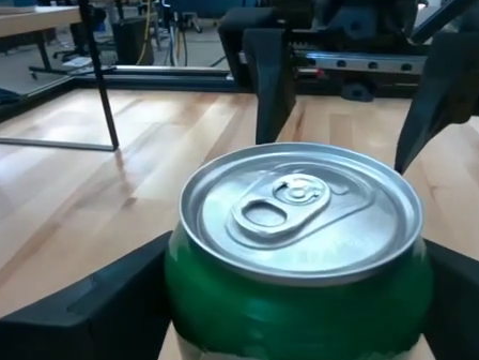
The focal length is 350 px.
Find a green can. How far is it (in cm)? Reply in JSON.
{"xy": [299, 270], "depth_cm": 6.5}
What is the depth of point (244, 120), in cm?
46.9
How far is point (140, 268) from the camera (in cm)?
7.8
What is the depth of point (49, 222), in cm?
27.4
